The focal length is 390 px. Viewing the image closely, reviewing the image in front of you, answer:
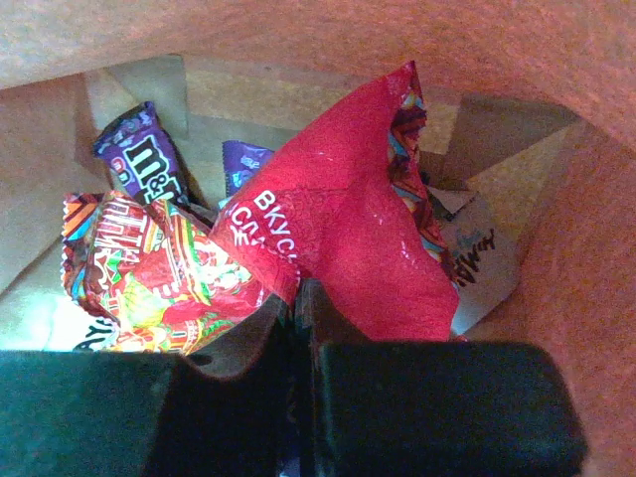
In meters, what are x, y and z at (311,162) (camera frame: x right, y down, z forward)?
(-0.003, -0.031, 0.151)

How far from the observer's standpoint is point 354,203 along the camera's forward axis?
153 millimetres

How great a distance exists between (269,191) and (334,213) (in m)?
0.026

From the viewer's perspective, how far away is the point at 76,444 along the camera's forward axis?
2.9 cm

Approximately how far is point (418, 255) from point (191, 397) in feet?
0.419

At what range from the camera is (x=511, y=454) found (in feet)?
0.095

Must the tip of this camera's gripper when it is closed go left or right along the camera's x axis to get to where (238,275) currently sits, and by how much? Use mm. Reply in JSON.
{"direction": "left", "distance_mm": 27}

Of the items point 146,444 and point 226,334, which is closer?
point 146,444

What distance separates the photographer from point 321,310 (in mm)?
106

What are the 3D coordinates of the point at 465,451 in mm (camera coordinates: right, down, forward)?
(11, 16, 29)

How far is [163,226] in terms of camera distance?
0.186 metres

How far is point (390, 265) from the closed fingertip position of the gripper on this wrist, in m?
0.038

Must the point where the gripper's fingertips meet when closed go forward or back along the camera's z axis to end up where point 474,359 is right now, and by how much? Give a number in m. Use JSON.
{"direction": "back", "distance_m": 0.116}

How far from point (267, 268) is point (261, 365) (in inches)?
2.71

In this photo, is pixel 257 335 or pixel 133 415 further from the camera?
pixel 257 335

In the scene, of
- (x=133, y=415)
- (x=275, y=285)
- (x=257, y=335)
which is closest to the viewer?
(x=133, y=415)

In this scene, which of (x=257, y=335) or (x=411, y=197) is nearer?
(x=257, y=335)

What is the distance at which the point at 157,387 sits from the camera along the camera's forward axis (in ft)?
0.109

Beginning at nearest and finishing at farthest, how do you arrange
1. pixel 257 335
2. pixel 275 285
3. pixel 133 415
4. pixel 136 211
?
pixel 133 415 < pixel 257 335 < pixel 275 285 < pixel 136 211

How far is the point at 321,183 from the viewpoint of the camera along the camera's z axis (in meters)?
0.149

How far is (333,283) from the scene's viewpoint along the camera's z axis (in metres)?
0.147

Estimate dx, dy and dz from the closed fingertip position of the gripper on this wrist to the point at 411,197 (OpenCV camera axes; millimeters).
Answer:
(48, -36, 17)

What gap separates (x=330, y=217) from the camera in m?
0.149

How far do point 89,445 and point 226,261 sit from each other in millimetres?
146

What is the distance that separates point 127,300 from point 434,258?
14.1 cm

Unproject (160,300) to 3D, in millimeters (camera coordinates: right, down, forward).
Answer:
(-73, 27, 179)

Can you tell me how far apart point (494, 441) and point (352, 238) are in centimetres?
12.5
